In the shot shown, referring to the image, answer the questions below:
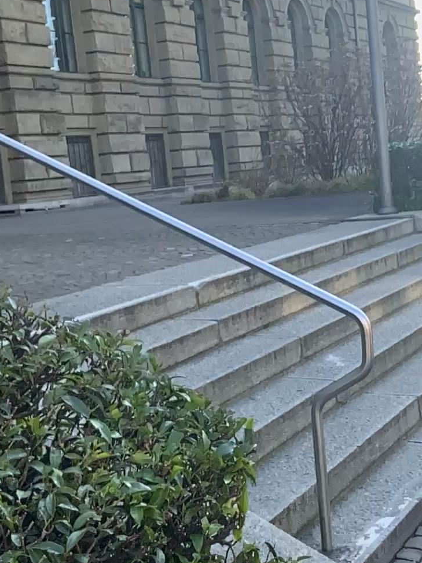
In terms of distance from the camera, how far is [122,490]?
2.10 m

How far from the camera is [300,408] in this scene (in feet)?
14.1

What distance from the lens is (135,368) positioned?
103 inches

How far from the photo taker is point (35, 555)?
6.08 ft

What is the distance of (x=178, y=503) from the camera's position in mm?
2245

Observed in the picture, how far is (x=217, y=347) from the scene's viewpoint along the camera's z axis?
15.8ft

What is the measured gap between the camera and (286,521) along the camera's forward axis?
11.3 feet

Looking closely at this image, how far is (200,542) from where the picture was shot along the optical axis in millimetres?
2252

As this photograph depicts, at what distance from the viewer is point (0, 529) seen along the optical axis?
6.18ft
